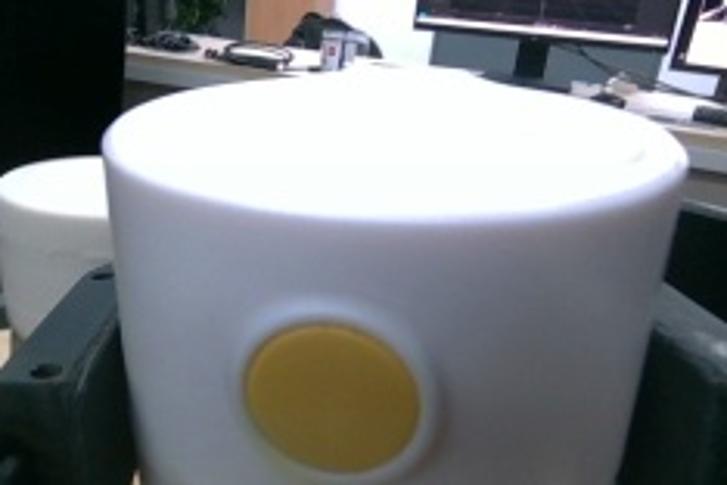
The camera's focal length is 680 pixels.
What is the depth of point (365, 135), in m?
0.070
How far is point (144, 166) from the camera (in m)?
0.063
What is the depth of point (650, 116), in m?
1.408
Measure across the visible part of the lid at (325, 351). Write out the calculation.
True size ≈ 5.5 cm
Edges: (125, 351), (644, 351)
Size in pixels = 644 - 125 = 519 px
